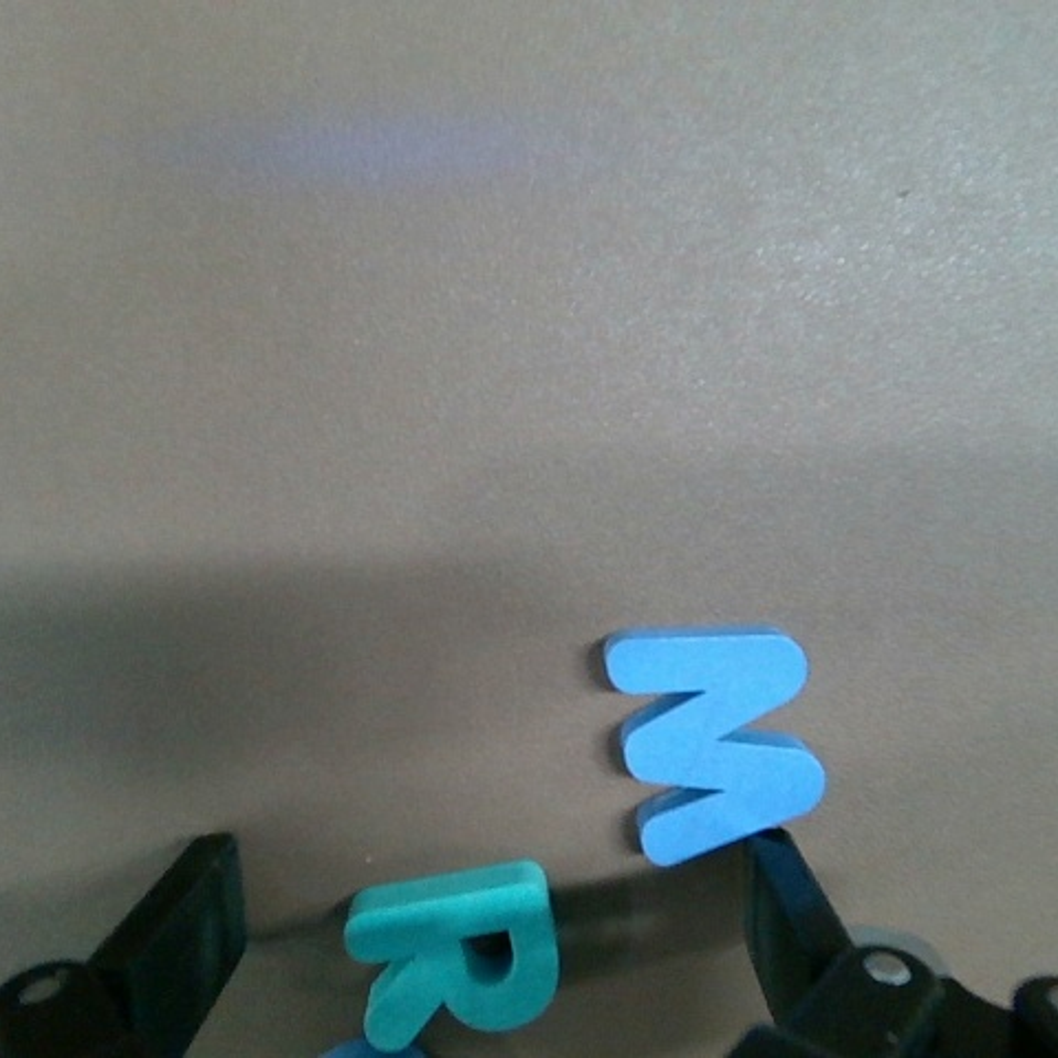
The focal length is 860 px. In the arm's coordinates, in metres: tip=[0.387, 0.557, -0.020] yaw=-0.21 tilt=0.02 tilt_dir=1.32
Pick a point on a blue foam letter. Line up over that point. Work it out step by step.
Blue foam letter: at (750, 781)
Going straight down, the gripper lands at: (495, 842)
Error right in the image: about 0.042 m
Error up in the image: about 0.021 m
Image right, in the arm's axes = (cos(yaw), sin(yaw)) = (cos(-0.21), sin(-0.21)) = (0.978, -0.208)
Image up, in the arm's axes = (-sin(yaw), cos(yaw)) = (0.208, 0.978)
Move = error right * image right + error up * image up = 0.042 * (0.978, -0.208) + 0.021 * (0.208, 0.978) = (0.045, 0.012) m
New position = tip + move = (0.387, 0.557) + (0.045, 0.012) = (0.432, 0.569) m
Length of the move = sqrt(0.045^2 + 0.012^2) = 0.047 m
Lined up already (within 0.02 m)? 0.047 >= 0.02, so no
